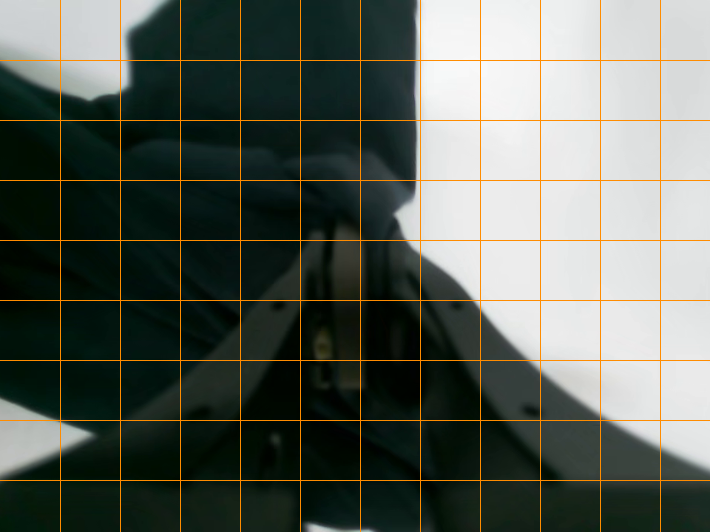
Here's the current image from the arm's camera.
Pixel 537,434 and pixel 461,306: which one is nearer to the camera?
pixel 537,434
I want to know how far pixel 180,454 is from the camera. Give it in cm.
5.0 centimetres
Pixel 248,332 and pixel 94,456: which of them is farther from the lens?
pixel 248,332
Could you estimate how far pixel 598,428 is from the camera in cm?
5.3 centimetres
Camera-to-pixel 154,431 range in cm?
5.4 centimetres
